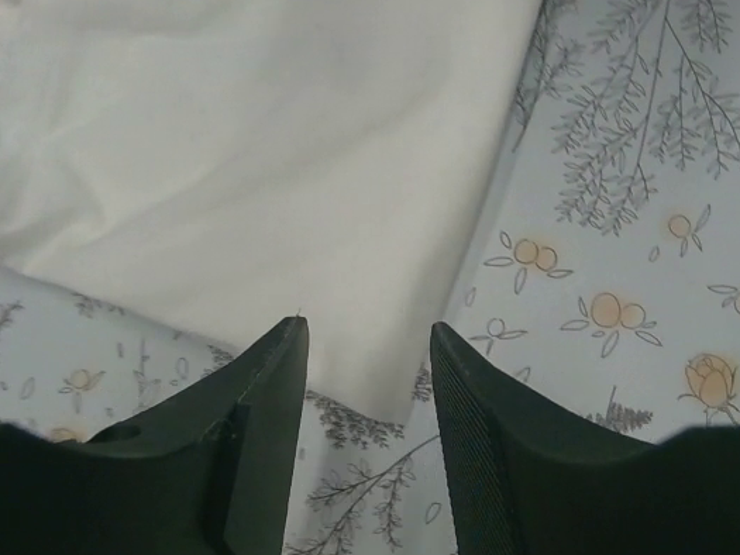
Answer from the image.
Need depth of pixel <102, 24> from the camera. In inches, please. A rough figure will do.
9 inches
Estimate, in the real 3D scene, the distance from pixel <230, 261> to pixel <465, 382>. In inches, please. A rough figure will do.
5 inches
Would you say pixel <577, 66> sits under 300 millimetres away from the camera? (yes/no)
yes
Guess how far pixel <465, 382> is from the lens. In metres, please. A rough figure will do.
0.10 metres
